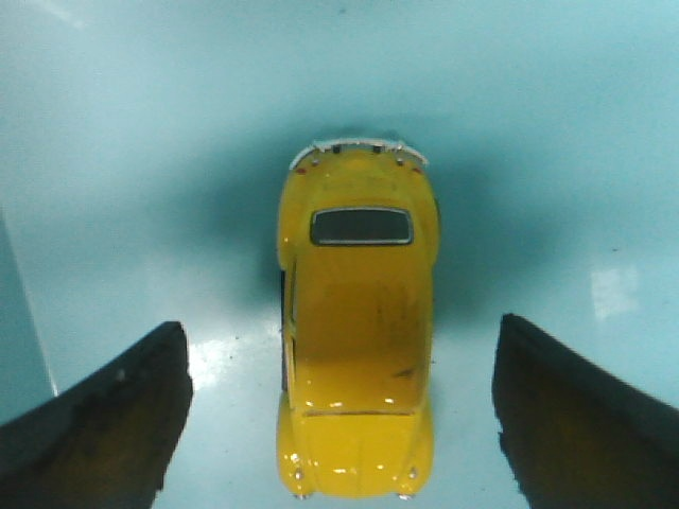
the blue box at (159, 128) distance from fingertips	9.1 centimetres
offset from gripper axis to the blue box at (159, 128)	5.2 centimetres to the left, then 4.6 centimetres up
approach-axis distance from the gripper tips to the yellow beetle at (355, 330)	0.9 centimetres
